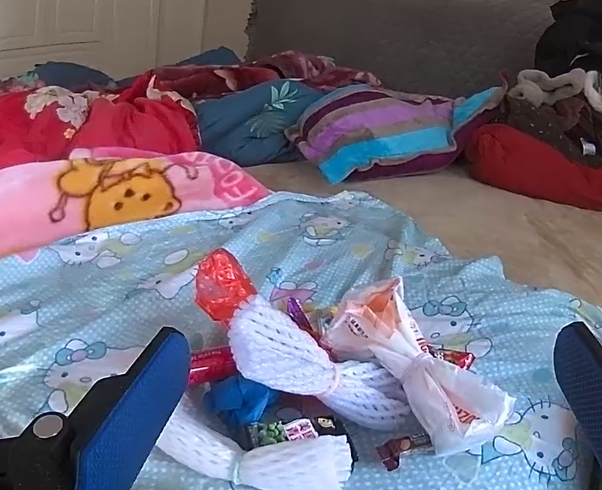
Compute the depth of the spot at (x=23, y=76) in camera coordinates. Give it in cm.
Approx. 138.8 cm.
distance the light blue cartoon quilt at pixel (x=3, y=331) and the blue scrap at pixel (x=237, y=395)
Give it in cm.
Approx. 26.8 cm.
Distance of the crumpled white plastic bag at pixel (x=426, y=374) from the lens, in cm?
Approx. 30.7 cm.
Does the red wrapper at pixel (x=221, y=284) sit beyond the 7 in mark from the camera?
Yes.
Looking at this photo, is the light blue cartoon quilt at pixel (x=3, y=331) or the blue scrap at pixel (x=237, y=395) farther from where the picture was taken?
The light blue cartoon quilt.
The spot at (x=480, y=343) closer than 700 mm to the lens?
Yes.
